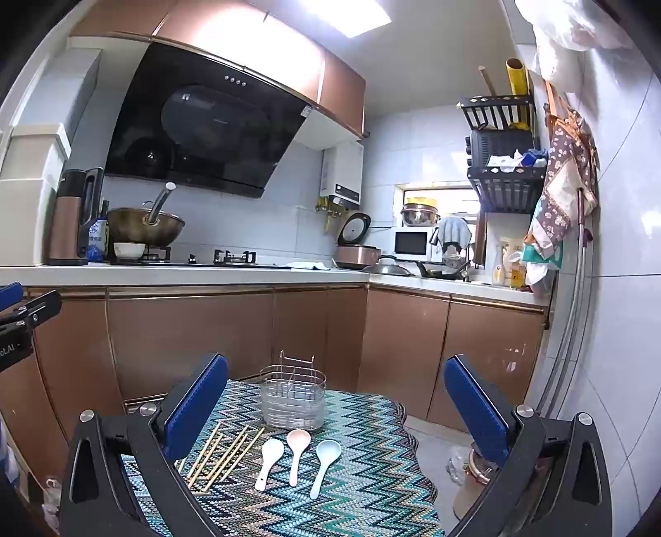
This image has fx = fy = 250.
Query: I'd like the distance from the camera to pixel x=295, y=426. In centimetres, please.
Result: 50.9 centimetres
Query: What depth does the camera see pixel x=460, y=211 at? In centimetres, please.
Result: 162.1 centimetres
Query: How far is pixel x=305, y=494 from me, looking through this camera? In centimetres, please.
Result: 32.0 centimetres
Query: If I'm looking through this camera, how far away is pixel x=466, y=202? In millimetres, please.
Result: 1597 millimetres
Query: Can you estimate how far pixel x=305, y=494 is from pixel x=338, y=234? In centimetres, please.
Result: 170.2 centimetres
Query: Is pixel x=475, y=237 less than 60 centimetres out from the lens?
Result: no
